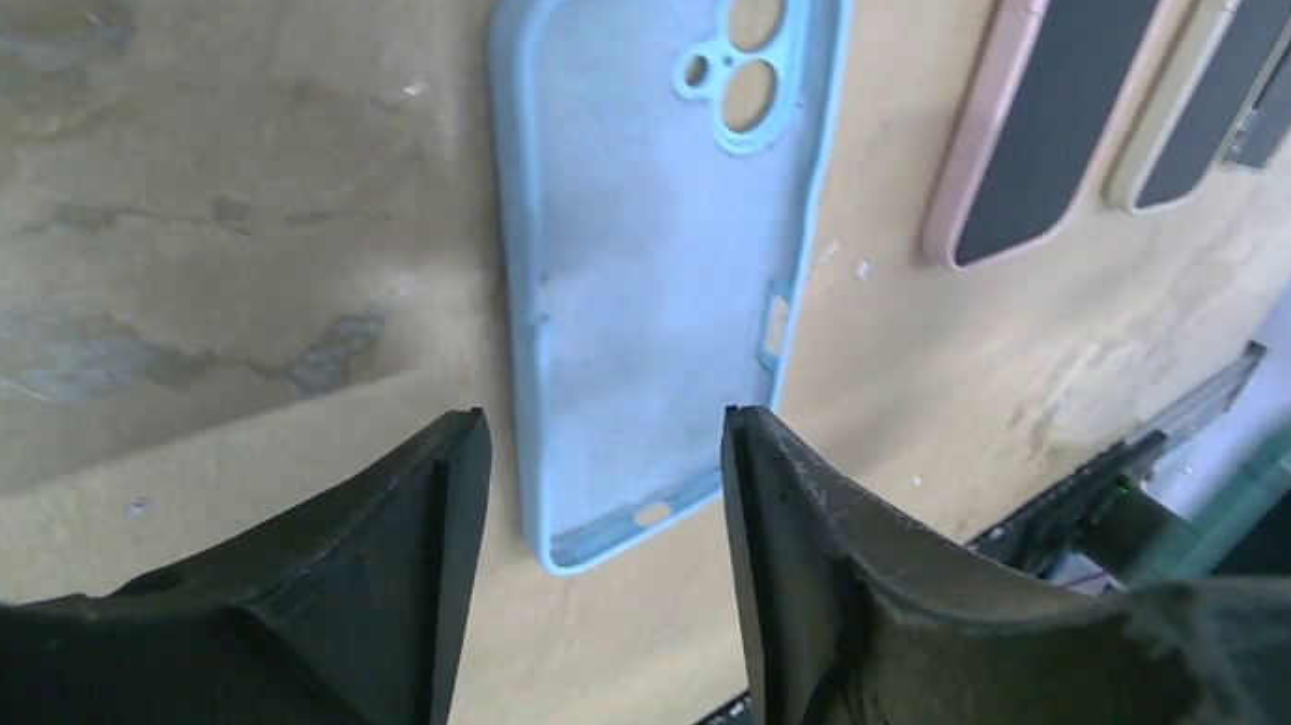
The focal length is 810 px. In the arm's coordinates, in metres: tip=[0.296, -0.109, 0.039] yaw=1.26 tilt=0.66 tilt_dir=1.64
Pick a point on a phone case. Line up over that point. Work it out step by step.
Phone case: at (658, 191)
Spot straight below the gripper: (531, 342)
Offset right in the picture ≈ 0.034 m
Offset up in the picture ≈ 0.025 m
Picture right, in the arm's axes = (cos(yaw), sin(yaw)) = (cos(1.26), sin(1.26)) = (0.306, 0.952)
Picture up, in the arm's axes = (-sin(yaw), cos(yaw)) = (-0.952, 0.306)
Move = offset right × picture right + offset up × picture up = 0.034 × (0.306, 0.952) + 0.025 × (-0.952, 0.306) = (-0.013, 0.040) m
Target = tip + move = (0.296, -0.109) + (-0.013, 0.040) = (0.283, -0.069) m
Distance to move = √((-0.013)² + 0.040²) = 0.042 m
Lined up before the move (within 0.02 m)? 0.042 ≥ 0.02, so no
